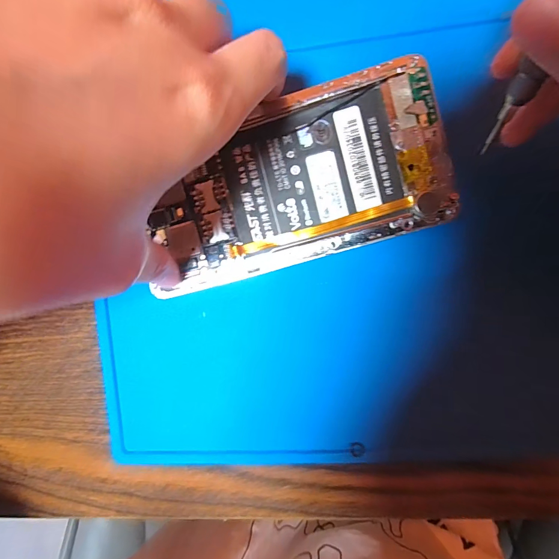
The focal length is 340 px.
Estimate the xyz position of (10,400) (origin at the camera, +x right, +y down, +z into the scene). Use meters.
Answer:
(-0.143, 0.064, 0.180)

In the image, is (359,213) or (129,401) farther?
(129,401)

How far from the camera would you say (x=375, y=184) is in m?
0.145

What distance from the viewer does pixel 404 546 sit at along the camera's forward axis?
272 millimetres

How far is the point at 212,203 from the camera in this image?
0.149 metres

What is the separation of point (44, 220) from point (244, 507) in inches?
6.68

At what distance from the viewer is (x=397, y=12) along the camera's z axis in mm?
142

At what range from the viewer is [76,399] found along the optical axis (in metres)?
0.176

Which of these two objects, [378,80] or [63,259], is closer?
[63,259]

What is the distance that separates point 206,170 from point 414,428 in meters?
0.154

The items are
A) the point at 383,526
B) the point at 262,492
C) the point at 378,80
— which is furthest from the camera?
the point at 383,526

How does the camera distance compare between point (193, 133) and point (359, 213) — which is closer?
point (193, 133)

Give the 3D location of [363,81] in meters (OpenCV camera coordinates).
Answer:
(0.035, -0.082, 0.140)

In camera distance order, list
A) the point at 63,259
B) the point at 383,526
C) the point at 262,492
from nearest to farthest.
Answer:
the point at 63,259
the point at 262,492
the point at 383,526

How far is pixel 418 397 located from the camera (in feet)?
0.534

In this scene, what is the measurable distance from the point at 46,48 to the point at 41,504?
8.71 inches

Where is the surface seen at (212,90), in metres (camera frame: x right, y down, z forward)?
(-0.016, -0.045, 0.081)

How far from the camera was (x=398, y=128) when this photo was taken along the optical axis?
0.463ft

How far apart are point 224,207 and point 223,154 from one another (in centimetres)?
2.3

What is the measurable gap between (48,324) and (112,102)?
0.151 meters

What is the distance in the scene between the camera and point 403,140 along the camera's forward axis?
0.464 feet

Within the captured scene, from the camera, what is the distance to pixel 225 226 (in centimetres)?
15.0

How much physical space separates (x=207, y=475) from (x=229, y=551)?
0.333ft
